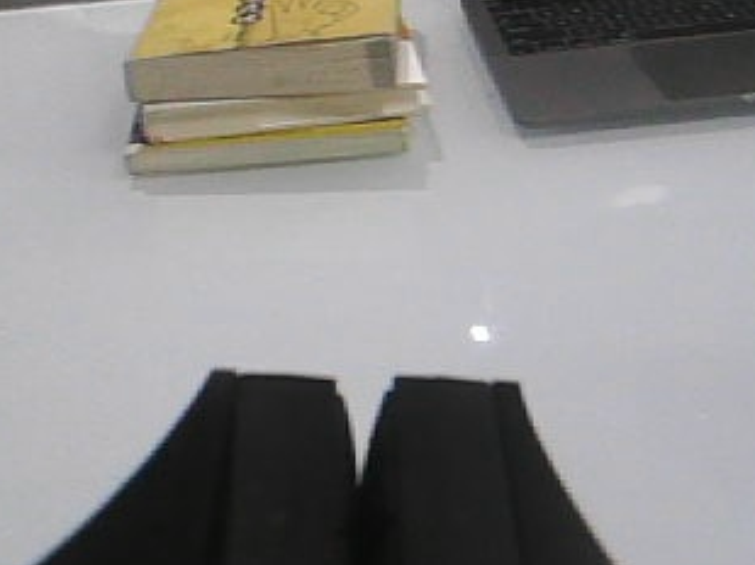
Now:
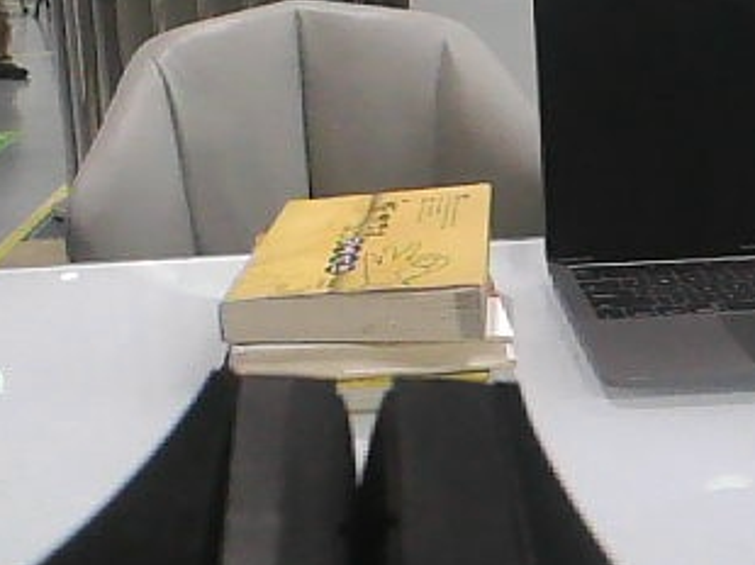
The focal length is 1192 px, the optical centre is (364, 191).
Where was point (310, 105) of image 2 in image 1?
out of view
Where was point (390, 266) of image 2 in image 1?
[298, 15]
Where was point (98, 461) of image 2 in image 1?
[15, 228]
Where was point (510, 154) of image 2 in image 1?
out of view
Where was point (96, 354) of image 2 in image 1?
[2, 113]
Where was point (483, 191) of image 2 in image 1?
out of view
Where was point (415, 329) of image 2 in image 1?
[326, 81]
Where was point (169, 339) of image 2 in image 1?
[76, 94]
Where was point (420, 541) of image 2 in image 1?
on the gripper
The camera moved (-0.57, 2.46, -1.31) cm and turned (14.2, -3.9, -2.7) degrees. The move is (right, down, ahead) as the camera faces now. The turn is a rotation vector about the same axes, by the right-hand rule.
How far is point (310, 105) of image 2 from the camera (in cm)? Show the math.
Same point in image 1: out of view, so can't triangulate
Depth by eye ~ 123.3 cm
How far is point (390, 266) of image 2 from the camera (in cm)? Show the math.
Same point in image 1: (298, 15)
Lens distortion: small
With the camera's turn undone = (298, 15) rotated by (-14.2, 3.9, 2.7) degrees = (381, 311)
Parallax in y = 311 - 266 = 45 px
Pixels from centre = 311 - 191 = 120 px
Depth = (focal length * move down - pixels from centre * move ahead) / parallax = (1192 * 2.46 - 120 * (-1.31)) / 45 = (2932.32 - (-157.2)) / 45 = 3089.52 / 45 = 68.7 cm
